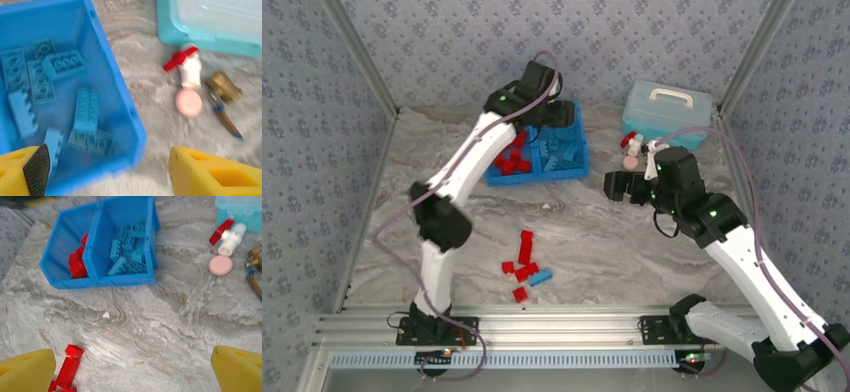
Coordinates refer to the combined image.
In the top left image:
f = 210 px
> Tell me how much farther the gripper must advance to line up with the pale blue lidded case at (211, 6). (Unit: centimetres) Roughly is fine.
Around 27 cm forward.
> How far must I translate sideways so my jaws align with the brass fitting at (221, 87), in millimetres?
About 212 mm right.
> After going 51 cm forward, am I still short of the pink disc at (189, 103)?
no
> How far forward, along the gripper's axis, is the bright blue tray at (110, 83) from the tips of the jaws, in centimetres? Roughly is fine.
The bright blue tray at (110, 83) is 17 cm ahead.
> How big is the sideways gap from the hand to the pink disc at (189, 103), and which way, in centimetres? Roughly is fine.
I'd say 15 cm right.
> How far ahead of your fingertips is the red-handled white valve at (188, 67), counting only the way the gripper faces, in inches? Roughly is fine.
Something like 11 in.
